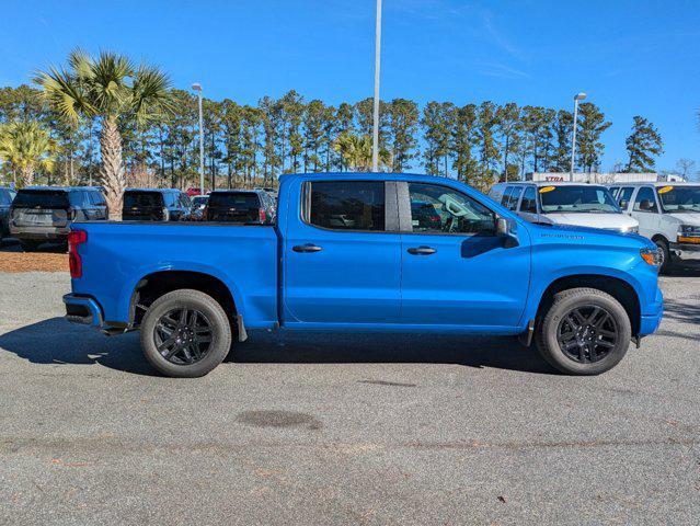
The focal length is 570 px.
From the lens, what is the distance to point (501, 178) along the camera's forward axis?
230 feet

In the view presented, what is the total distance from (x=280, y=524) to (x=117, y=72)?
15.0 meters

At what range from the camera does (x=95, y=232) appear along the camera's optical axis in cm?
500

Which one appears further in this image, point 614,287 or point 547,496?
point 614,287

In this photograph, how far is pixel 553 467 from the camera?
3.54 meters

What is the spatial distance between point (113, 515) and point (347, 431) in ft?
5.38

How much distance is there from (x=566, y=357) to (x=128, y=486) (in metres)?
3.82

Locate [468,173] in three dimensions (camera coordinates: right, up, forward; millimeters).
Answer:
(13615, 10274, 65500)

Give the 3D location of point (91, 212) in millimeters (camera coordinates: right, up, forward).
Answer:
(-6799, 1340, 14969)

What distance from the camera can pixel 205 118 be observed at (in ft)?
217

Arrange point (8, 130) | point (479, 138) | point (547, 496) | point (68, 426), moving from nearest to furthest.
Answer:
point (547, 496)
point (68, 426)
point (8, 130)
point (479, 138)

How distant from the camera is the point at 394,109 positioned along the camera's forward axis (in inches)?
2692

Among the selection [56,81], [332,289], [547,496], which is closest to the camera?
[547,496]

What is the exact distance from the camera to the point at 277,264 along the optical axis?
5.02 meters

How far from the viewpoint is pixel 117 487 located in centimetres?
325

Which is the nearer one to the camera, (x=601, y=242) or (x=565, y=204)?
(x=601, y=242)

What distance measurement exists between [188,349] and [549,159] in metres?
72.4

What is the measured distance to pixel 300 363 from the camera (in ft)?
18.6

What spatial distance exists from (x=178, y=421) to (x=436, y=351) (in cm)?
295

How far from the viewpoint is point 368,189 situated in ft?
17.1

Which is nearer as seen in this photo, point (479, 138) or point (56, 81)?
point (56, 81)

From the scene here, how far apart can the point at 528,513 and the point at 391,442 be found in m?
1.09

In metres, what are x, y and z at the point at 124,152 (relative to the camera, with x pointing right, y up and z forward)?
(-26.17, 12.77, 66.00)
